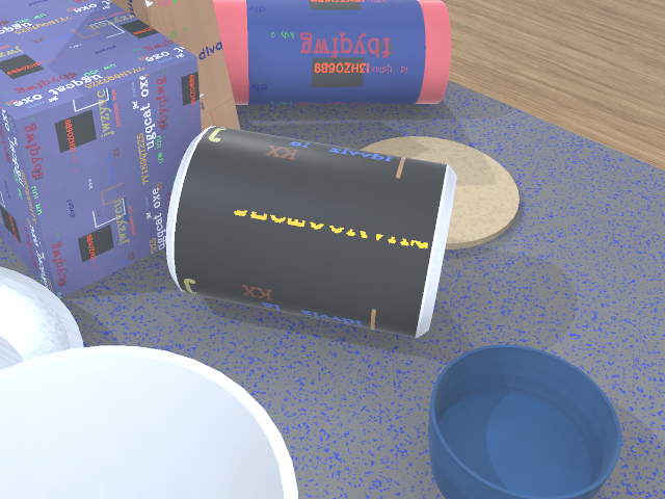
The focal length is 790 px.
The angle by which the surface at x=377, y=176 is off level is 6 deg.
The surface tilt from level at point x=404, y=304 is 87 deg.
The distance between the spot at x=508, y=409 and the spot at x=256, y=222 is 0.12 metres.
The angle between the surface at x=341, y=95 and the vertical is 26 deg.
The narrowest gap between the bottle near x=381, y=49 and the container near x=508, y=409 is 0.21 metres.
